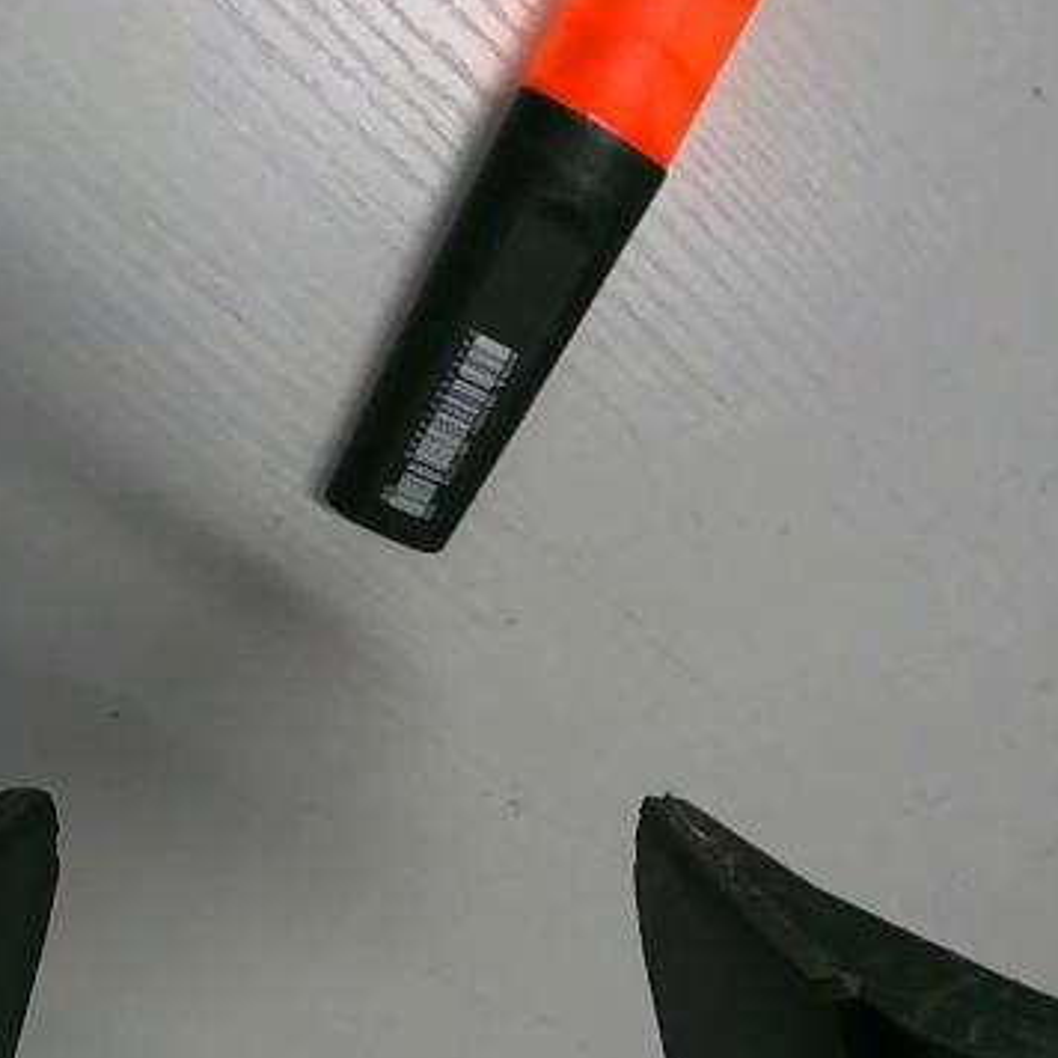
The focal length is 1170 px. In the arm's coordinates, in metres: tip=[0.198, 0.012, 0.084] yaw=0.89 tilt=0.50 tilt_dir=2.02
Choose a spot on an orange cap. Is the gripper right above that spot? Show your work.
Orange cap: pixel (646, 37)
Going straight down, the gripper lands at: (263, 608)
Gap right in the picture ≈ 0.058 m
Gap up in the picture ≈ 0.093 m
Picture right, in the arm's axes = (cos(yaw), sin(yaw)) = (cos(0.89), sin(0.89)) = (0.629, 0.777)
Picture up, in the arm's axes = (-sin(yaw), cos(yaw)) = (-0.777, 0.629)
Move = gap right · picture right + gap up · picture up = 0.058 · (0.629, 0.777) + 0.093 · (-0.777, 0.629) = (-0.036, 0.104) m
Target = tip + move = (0.198, 0.012) + (-0.036, 0.104) = (0.162, 0.116) m
Distance to move = √((-0.036)² + 0.104²) = 0.110 m
Lined up (within 0.02 m)? 0.110 ≥ 0.02, so no
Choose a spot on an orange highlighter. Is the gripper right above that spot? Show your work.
Orange highlighter: pixel (598, 120)
Going straight down, the gripper lands at: (263, 608)
Gap right in the picture ≈ 0.052 m
Gap up in the picture ≈ 0.082 m
Picture right, in the arm's axes = (cos(yaw), sin(yaw)) = (cos(0.89), sin(0.89)) = (0.629, 0.777)
Picture up, in the arm's axes = (-sin(yaw), cos(yaw)) = (-0.777, 0.629)
Move = gap right · picture right + gap up · picture up = 0.052 · (0.629, 0.777) + 0.082 · (-0.777, 0.629) = (-0.031, 0.092) m
Target = tip + move = (0.198, 0.012) + (-0.031, 0.092) = (0.167, 0.104) m
Distance to move = √((-0.031)² + 0.092²) = 0.097 m
Lined up (within 0.02 m)? 0.097 ≥ 0.02, so no
